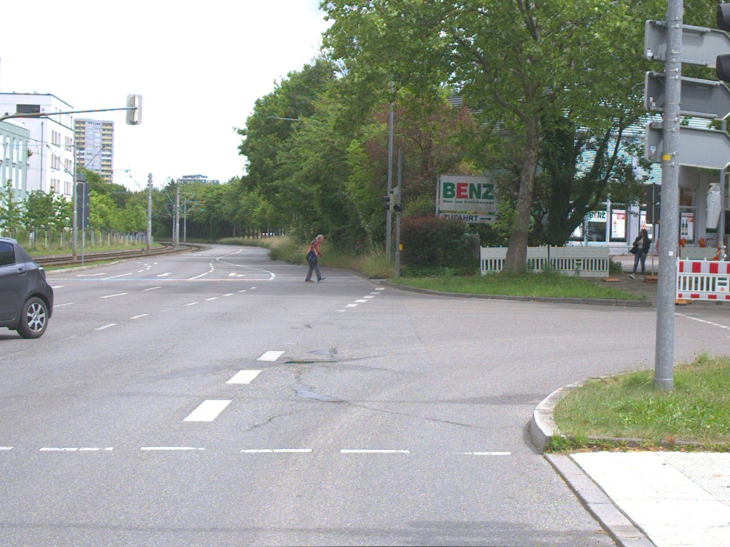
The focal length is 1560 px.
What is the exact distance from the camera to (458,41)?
42.0 m

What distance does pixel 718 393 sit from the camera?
14354 millimetres

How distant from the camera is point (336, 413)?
13545mm

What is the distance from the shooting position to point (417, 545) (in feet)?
26.0

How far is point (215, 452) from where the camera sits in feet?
36.3

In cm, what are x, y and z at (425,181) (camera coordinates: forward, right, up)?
(5844, 227, 342)

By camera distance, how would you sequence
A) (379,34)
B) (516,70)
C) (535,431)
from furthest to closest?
(516,70) > (379,34) > (535,431)

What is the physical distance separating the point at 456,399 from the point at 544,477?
452 cm

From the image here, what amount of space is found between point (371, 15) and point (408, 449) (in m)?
32.3

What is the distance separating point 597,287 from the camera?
133ft

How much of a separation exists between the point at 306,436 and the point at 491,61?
1413 inches

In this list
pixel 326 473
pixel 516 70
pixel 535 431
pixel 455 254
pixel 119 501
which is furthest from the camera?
pixel 455 254

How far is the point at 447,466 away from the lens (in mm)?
10658

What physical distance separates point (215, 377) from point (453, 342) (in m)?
7.13

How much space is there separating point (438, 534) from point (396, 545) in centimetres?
42

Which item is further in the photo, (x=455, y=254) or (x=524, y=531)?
(x=455, y=254)

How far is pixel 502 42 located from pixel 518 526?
4319 centimetres

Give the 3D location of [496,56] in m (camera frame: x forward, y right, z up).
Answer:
(45.53, 3.83, 6.29)

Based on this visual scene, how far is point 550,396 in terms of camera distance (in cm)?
1509

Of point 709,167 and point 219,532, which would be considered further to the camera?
point 709,167

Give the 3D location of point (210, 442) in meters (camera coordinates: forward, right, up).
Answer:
(11.59, -1.15, -1.24)

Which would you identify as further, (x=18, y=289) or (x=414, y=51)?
(x=414, y=51)

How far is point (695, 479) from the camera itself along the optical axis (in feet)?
32.6
